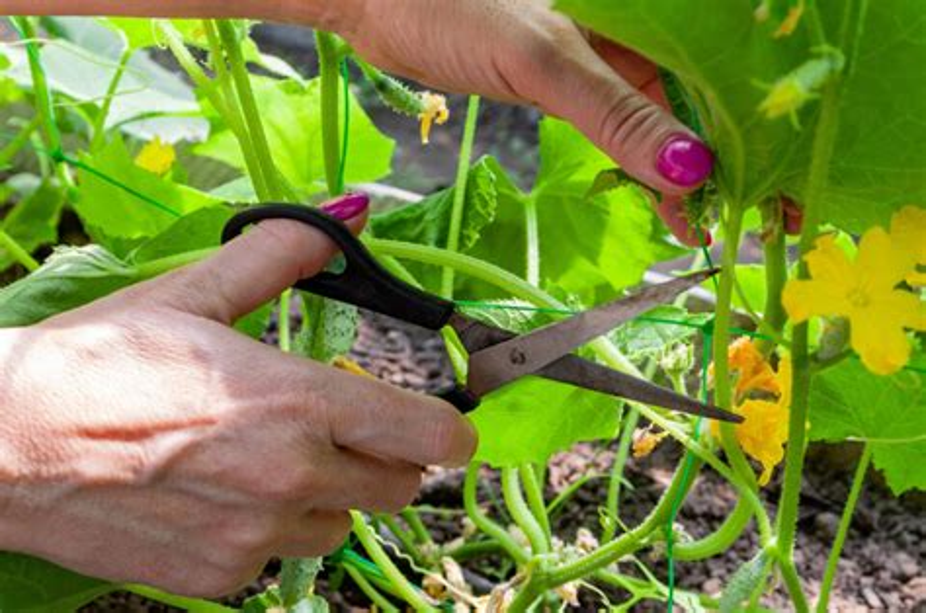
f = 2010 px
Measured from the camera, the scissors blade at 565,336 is 59.1 centimeters away.
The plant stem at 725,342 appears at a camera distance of 56.2 centimeters.
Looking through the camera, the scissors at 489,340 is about 61.2 centimeters away.
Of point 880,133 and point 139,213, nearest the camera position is point 880,133.
